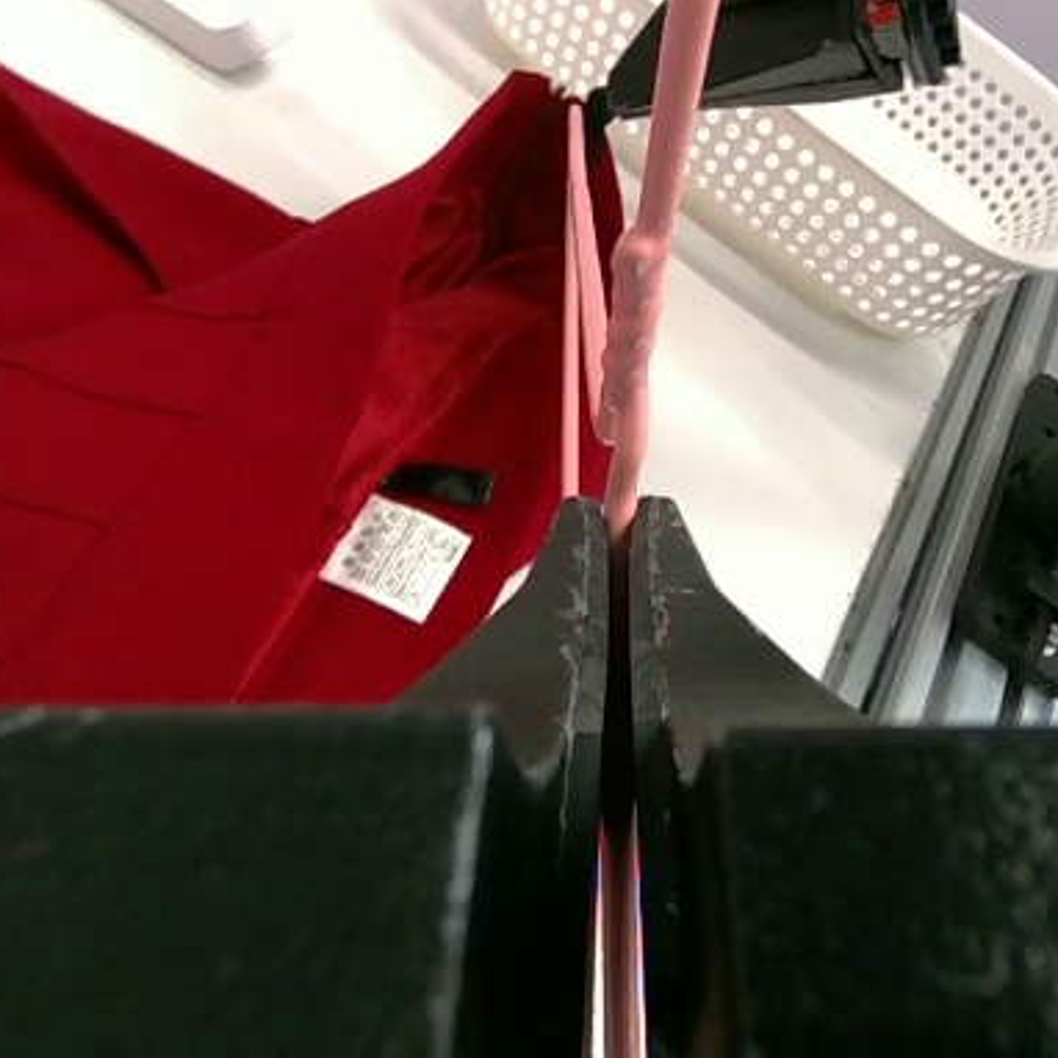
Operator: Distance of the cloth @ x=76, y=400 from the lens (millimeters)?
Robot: Approx. 303 mm.
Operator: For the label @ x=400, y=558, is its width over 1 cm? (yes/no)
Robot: Yes.
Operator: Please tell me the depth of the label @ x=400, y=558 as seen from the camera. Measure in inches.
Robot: Approx. 12.0 in.
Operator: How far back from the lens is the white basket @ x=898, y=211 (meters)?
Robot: Approx. 0.477 m.
